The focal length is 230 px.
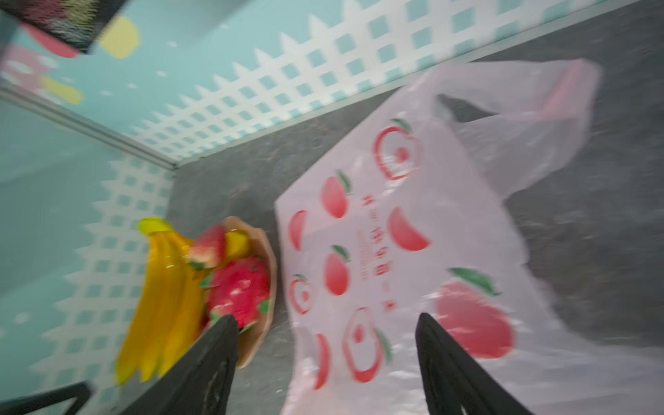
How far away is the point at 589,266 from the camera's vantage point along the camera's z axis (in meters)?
0.247

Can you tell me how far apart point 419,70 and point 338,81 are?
0.158 m

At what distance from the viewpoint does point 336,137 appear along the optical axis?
468 millimetres

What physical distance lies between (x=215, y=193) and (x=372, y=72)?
47.2cm

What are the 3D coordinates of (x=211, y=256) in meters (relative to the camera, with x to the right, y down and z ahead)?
(-0.182, 0.085, 0.368)

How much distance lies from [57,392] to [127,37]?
49.7 cm

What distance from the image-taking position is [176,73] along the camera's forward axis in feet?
1.589

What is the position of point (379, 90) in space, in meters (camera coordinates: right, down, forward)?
(0.106, -0.203, 0.465)

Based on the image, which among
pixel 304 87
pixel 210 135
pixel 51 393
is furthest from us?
pixel 210 135

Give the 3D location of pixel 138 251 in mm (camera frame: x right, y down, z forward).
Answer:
(-584, 153, 720)

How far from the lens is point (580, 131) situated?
28.2 cm

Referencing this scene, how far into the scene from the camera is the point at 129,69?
0.481 m

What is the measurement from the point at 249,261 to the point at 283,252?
0.217 feet

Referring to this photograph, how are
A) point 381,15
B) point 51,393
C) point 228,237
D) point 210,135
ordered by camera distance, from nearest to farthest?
point 51,393, point 381,15, point 228,237, point 210,135

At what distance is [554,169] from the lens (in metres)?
0.284

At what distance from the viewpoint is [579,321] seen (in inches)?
9.39

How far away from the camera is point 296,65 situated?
0.454m

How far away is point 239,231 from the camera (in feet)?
1.480

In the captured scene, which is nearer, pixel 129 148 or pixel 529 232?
pixel 529 232

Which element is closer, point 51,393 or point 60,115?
point 51,393

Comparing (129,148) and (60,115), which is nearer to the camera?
(60,115)

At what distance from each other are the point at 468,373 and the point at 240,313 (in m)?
0.358

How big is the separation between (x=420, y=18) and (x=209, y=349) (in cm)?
46.4
